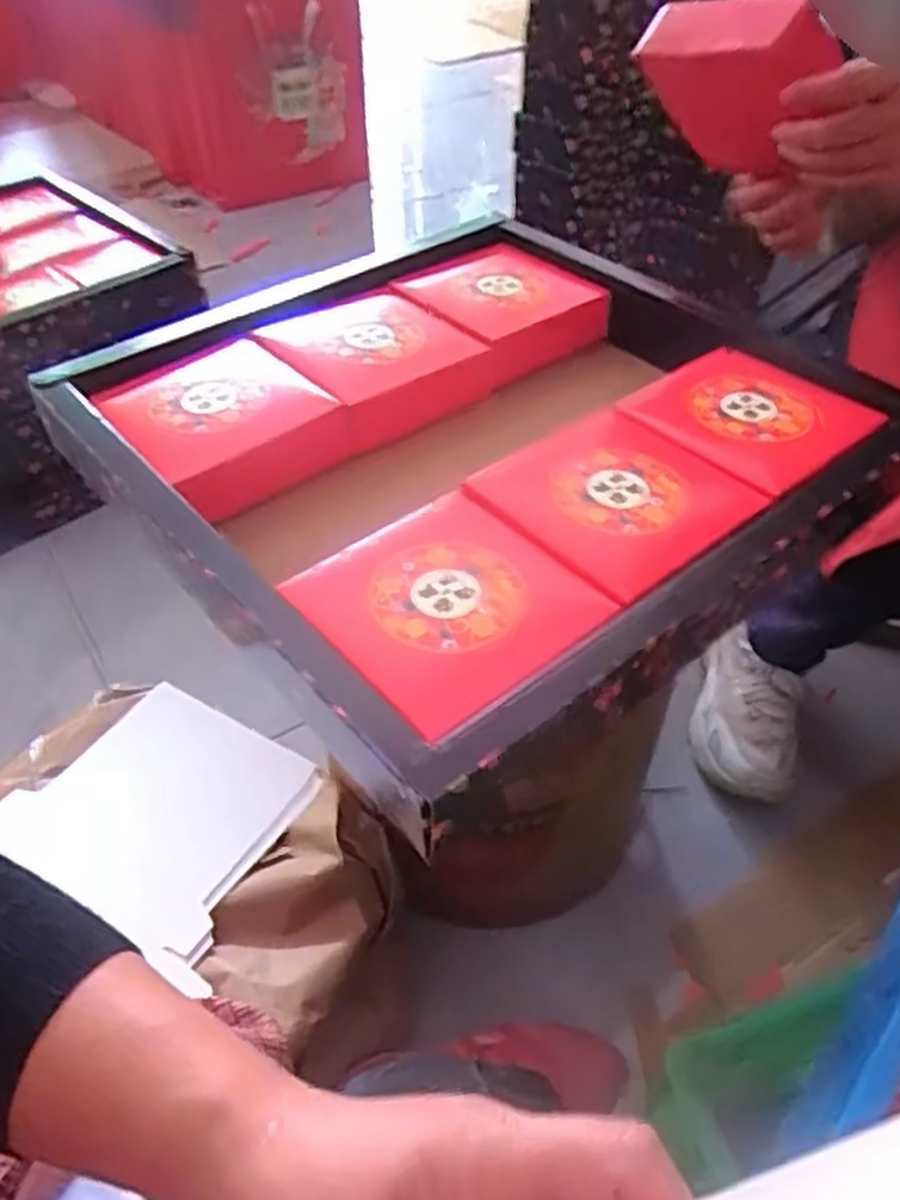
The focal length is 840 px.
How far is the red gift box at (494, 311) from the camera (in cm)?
68.7
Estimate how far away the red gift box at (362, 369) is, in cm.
63.3
